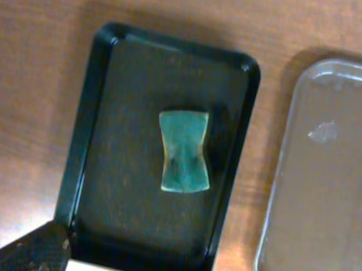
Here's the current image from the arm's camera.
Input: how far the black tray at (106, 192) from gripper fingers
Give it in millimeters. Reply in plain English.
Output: Distance from the fingertips to the black tray at (106, 192): 314 millimetres.
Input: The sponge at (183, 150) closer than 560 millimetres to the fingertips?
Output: yes
